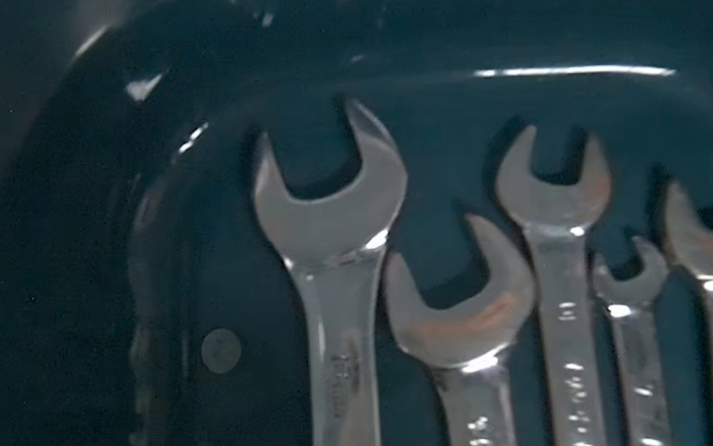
Estimate how far from the lens the point at (582, 114) is. (Unit: inches)
Around 5.0 inches.
I'd like to know which is nearer the camera: the point at (94, 2) or the point at (423, 371).
The point at (94, 2) is nearer the lens.
Please report the distance between the lens and the point at (351, 321). (Unit: inches)
4.8 inches or so.
how far away is the point at (127, 0) from the camera in this shot
(Unit: inches)
Its depth is about 3.7 inches.
Please determine how far apart the point at (351, 49) and the point at (94, 2) are. (Unit: inches)
About 2.0 inches apart.
Give the depth of the point at (351, 49) relative to the camera. (Unit: inches)
It's about 4.9 inches away.
How far does the camera sit from the point at (559, 251)? (Unit: inches)
It's roughly 4.8 inches from the lens.
